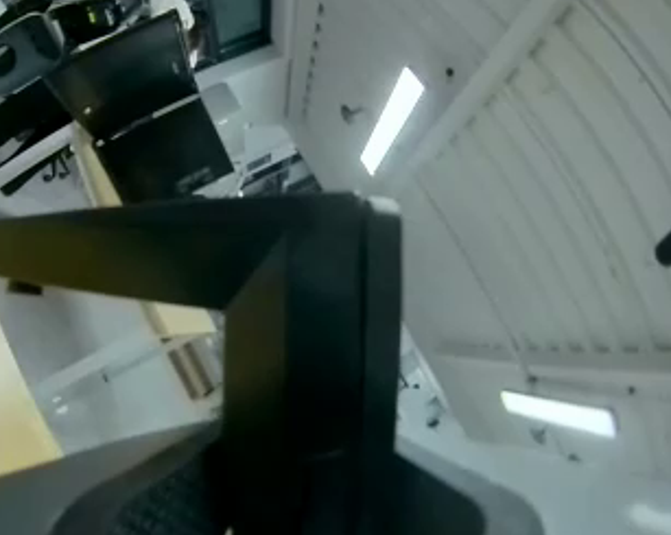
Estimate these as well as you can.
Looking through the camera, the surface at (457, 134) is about 215.3 cm away.
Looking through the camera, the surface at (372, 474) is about 6.9 cm away.
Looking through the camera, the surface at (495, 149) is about 196.1 cm away.
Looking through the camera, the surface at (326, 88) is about 327.9 cm away.
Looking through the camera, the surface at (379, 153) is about 250.5 cm away.
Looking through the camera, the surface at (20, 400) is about 25.9 cm away.
